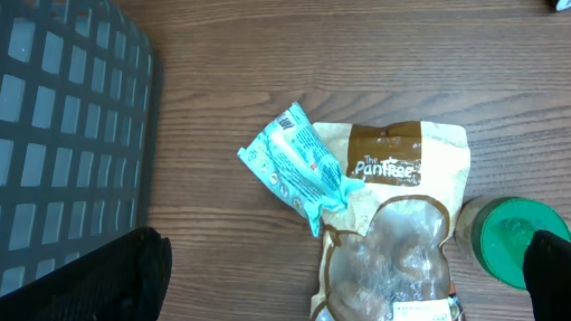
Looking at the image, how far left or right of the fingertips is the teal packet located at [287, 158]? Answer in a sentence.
The side offset from the fingertips to the teal packet located at [287, 158] works out to 45 mm to the left.
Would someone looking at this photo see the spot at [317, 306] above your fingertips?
No.
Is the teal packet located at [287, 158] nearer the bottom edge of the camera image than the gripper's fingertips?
No.
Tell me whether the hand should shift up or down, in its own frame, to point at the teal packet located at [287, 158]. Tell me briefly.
It's down in the gripper's frame.
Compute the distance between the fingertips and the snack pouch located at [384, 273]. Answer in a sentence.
The snack pouch located at [384, 273] is located 242 mm from the end effector's fingertips.
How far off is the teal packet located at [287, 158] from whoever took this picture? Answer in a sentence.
Along the camera's viewing axis, the teal packet located at [287, 158] is 335 mm out.
